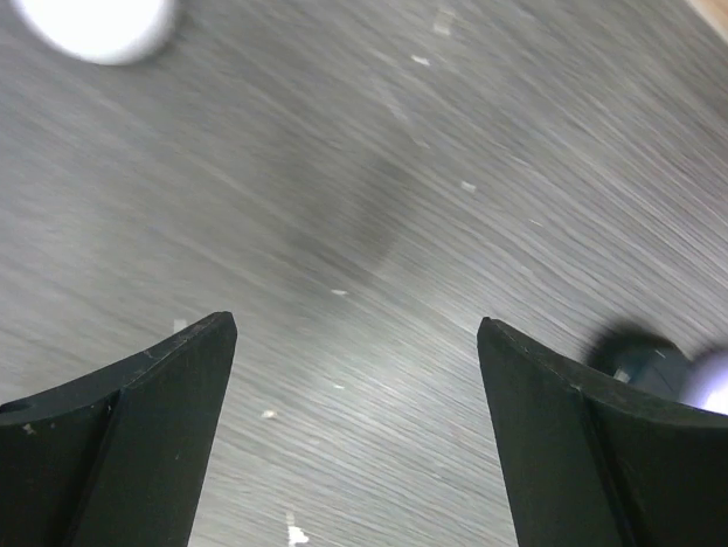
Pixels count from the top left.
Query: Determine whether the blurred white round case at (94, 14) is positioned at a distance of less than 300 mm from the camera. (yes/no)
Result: Yes.
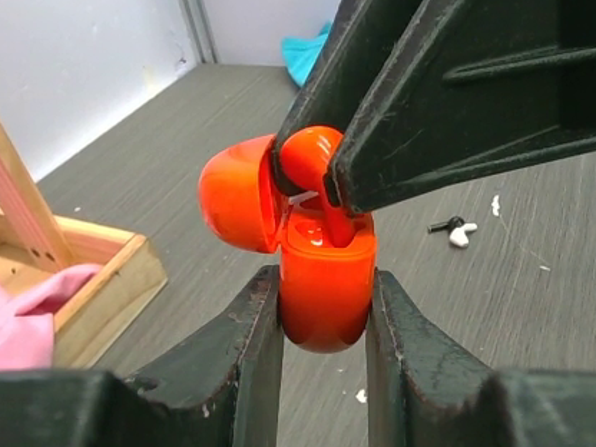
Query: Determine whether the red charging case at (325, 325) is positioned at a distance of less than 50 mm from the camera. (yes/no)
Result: No.
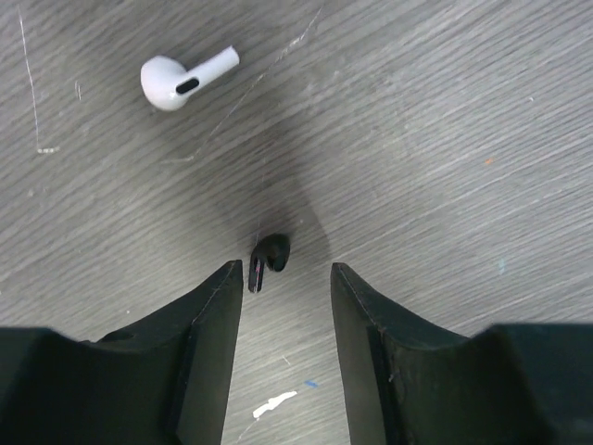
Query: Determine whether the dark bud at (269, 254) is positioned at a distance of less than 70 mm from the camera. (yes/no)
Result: No.
